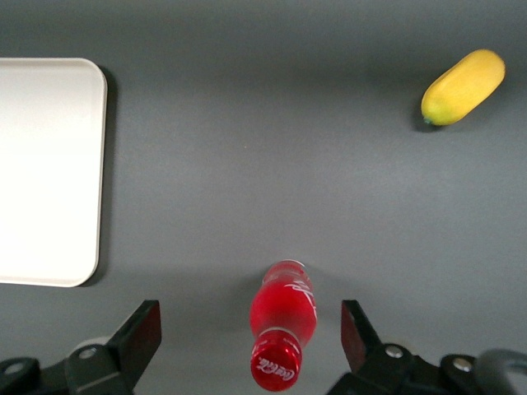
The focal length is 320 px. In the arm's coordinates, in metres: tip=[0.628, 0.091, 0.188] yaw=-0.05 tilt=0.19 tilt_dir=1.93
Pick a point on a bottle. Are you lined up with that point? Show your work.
Bottle: pixel (283, 322)
Where the gripper would land: (273, 253)
Offset right in the picture ≈ 0.015 m
Offset up in the picture ≈ -0.024 m
Picture right, in the arm's axes = (cos(yaw), sin(yaw)) = (cos(-0.05), sin(-0.05)) = (0.999, -0.050)
Picture up, in the arm's axes = (-sin(yaw), cos(yaw)) = (0.050, 0.999)
Move = offset right · picture right + offset up · picture up = 0.015 · (0.999, -0.050) + (-0.024) · (0.050, 0.999) = (0.014, -0.025) m
Goal = tip + move = (0.628, 0.091) + (0.014, -0.025) = (0.642, 0.066) m
Distance to move = √(0.014² + (-0.025)²) = 0.029 m
Lined up (within 0.02 m)? 0.029 ≥ 0.02, so no
